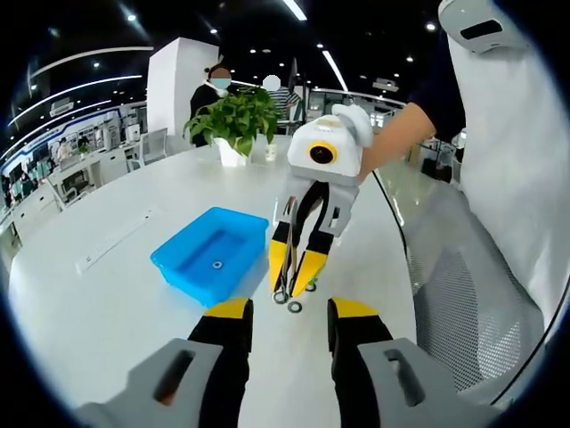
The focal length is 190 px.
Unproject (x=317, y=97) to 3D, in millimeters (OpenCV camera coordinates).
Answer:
(910, -3733, 5132)

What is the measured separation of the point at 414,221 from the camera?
381 millimetres

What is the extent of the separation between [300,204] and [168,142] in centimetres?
322.5

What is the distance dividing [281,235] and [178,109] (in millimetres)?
3324

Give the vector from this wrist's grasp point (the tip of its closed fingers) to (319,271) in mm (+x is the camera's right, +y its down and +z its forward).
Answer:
(24, -6, 51)

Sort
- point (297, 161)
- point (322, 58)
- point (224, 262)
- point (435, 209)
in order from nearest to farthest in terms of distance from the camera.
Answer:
point (297, 161) → point (224, 262) → point (435, 209) → point (322, 58)

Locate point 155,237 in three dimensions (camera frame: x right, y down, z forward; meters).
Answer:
(-0.281, 0.048, 0.322)

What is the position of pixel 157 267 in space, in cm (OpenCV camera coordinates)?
(-22.5, 9.0, 25.5)

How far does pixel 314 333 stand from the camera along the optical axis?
19.3 centimetres

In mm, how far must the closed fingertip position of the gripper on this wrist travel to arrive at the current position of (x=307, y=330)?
118

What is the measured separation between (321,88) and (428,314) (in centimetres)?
636.0

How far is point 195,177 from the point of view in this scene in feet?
2.072

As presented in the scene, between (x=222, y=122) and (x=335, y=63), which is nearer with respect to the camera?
(x=222, y=122)

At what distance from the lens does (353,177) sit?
0.600 feet

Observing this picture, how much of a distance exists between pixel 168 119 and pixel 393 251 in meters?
3.449

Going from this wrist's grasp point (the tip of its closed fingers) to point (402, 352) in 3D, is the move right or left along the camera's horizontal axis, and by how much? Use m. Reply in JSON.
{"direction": "right", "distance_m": 0.040}

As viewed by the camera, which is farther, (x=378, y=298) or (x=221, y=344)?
(x=378, y=298)

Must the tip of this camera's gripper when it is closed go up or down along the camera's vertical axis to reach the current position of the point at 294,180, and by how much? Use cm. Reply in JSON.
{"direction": "up", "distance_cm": 9.8}

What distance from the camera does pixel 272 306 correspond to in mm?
227

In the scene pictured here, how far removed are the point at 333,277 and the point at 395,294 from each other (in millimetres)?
107

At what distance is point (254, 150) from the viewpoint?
105.9 cm

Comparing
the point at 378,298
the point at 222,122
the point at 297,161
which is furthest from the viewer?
the point at 222,122

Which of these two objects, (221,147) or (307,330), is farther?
(221,147)

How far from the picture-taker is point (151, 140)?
5.930ft

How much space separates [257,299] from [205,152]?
1028 mm

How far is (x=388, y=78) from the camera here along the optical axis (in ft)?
11.918

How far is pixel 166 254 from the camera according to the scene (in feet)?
0.786
